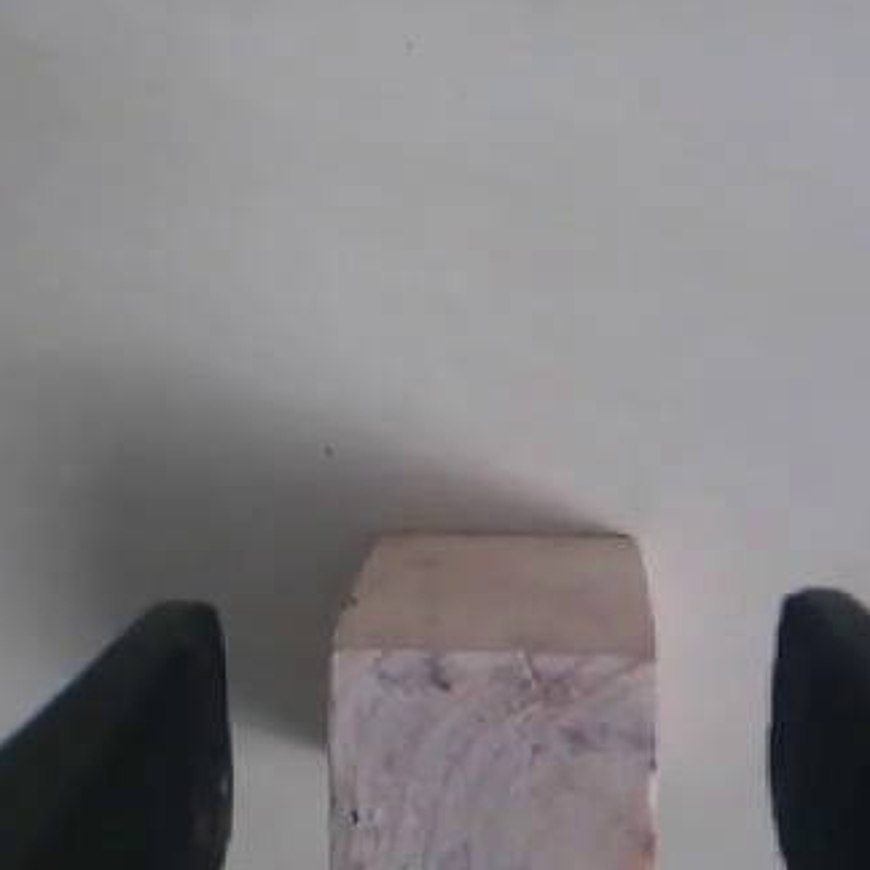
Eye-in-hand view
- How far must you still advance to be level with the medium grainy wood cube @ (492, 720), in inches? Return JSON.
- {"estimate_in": 1.1}
